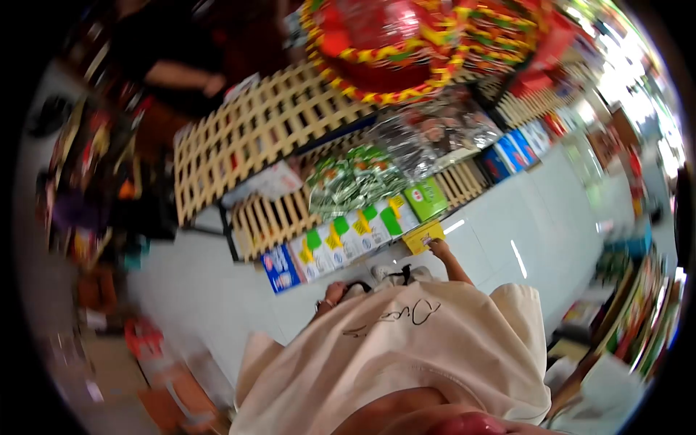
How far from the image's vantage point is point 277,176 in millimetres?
668

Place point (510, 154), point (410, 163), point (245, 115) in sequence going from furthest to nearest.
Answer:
point (510, 154) → point (410, 163) → point (245, 115)

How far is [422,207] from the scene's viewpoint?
893 mm

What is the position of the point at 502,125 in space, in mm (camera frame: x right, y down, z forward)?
(643, -401, 737)

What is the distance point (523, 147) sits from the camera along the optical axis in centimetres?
84.8

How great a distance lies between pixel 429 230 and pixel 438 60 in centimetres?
105.1

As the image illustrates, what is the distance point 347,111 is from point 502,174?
88.9 cm

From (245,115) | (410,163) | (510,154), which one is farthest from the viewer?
(510,154)

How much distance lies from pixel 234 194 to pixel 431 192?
82.0 cm

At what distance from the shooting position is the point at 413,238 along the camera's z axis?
4.083ft

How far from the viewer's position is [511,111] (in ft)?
2.563

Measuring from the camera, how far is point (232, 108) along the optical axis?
536 mm

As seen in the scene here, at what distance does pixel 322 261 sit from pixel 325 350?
2.239ft

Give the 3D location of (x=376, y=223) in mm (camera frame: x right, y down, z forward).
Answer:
(98, 21, 937)

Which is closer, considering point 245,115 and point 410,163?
point 245,115

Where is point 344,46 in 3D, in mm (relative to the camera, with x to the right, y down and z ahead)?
(-15, -297, 298)

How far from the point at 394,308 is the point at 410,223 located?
0.668 metres

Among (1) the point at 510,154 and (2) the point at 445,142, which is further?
(1) the point at 510,154

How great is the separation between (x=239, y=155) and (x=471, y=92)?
96.6cm

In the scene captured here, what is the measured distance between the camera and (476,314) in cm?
23.0

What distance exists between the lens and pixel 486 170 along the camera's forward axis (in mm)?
976

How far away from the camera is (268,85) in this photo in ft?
1.744

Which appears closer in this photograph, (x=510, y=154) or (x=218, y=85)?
(x=218, y=85)
